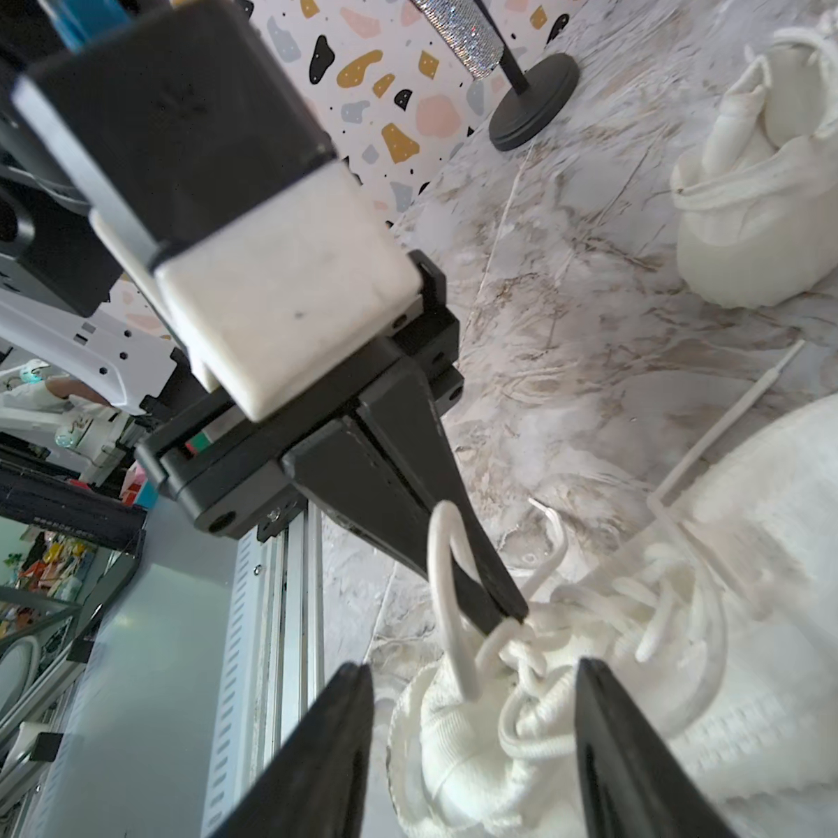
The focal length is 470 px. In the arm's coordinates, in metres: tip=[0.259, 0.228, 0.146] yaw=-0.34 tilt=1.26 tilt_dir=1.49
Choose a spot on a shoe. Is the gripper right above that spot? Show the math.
Shoe: pixel (774, 190)
Going straight down, the gripper lands at: (696, 758)
Error right in the image ≈ 0.105 m
Error up in the image ≈ 0.169 m
Image right, in the arm's axes = (cos(yaw), sin(yaw)) = (cos(-0.34), sin(-0.34)) = (0.943, -0.333)
Image up, in the arm's axes = (-sin(yaw), cos(yaw)) = (0.333, 0.943)
Move = error right × image right + error up × image up = 0.105 × (0.943, -0.333) + 0.169 × (0.333, 0.943) = (0.155, 0.124) m
Goal = tip + move = (0.259, 0.228) + (0.155, 0.124) = (0.414, 0.352) m
Distance to move = √(0.155² + 0.124²) = 0.198 m
Lined up (within 0.02 m)? 0.198 ≥ 0.02, so no
